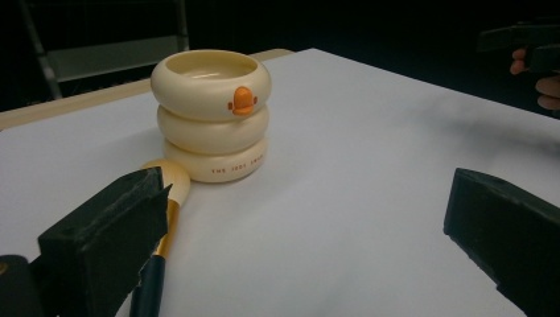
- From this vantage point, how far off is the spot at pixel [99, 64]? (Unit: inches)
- 63.4 in
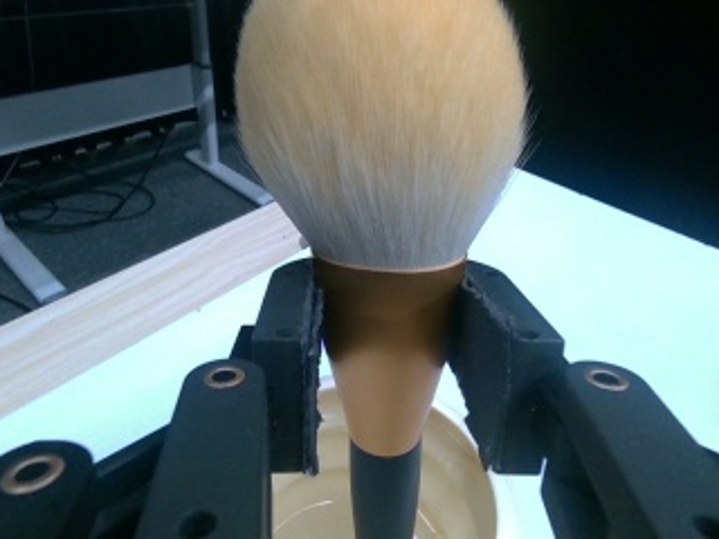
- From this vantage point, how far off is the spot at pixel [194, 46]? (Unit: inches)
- 64.6 in
